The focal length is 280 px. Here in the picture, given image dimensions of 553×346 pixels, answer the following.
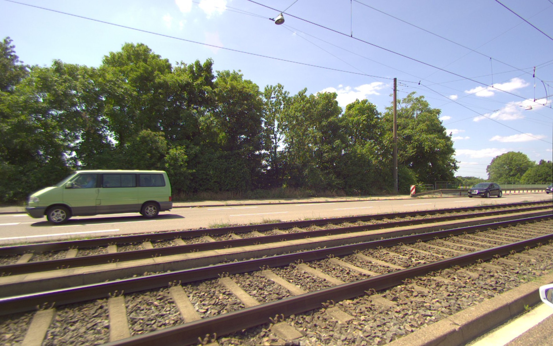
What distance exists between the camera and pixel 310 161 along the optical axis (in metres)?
26.1

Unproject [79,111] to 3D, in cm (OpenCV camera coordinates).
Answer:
(-1290, -393, 1836)

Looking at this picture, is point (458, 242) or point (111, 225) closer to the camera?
point (458, 242)

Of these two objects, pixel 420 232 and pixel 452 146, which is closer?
pixel 420 232

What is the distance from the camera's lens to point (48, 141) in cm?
1789

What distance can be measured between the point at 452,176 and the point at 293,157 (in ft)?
88.2

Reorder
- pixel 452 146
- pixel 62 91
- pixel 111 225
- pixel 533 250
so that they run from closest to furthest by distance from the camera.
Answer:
1. pixel 533 250
2. pixel 111 225
3. pixel 62 91
4. pixel 452 146

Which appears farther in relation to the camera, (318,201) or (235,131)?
(235,131)

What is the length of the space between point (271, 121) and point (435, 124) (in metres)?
18.9

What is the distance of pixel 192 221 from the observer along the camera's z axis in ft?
32.3

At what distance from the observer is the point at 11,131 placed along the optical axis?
1675cm

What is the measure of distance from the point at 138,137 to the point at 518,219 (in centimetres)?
2045

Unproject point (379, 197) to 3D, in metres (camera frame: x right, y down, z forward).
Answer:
(8.29, 1.80, 23.23)

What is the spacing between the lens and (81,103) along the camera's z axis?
20485 mm

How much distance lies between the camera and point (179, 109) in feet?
76.3

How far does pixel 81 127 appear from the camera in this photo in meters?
18.2

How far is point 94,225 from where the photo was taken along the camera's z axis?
880 centimetres

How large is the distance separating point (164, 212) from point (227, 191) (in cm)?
906

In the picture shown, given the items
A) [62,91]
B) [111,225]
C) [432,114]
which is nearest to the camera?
[111,225]

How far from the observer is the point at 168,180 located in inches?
488

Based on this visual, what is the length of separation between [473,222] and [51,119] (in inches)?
1057

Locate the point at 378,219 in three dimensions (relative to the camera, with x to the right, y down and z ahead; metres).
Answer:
(3.40, 1.46, 9.64)

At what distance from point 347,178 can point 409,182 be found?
8824mm
